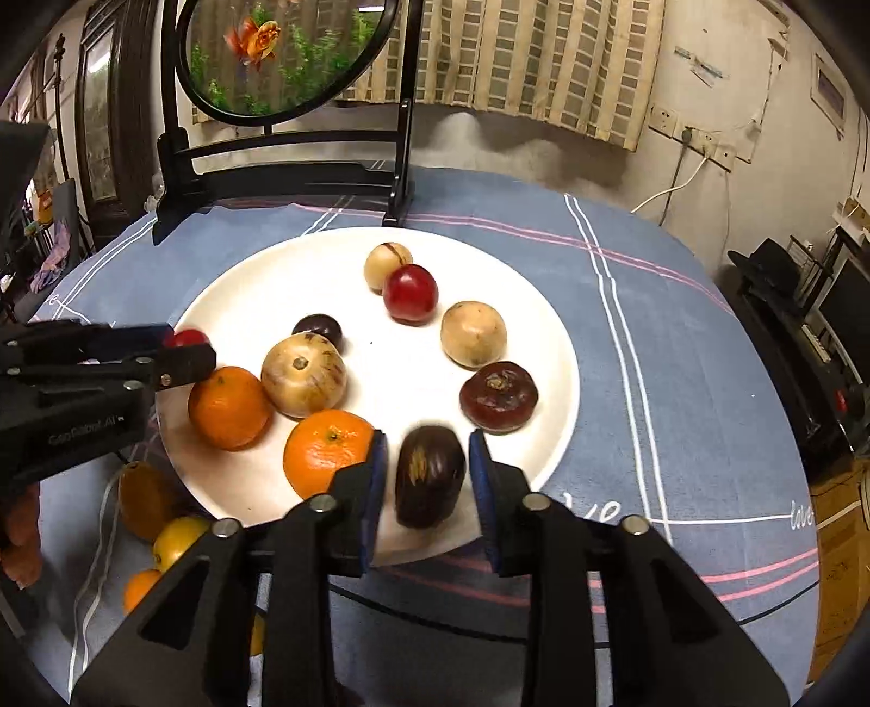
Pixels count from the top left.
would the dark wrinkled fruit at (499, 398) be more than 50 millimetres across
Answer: No
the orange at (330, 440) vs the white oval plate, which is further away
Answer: white oval plate
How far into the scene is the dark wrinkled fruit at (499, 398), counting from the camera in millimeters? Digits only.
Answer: 170
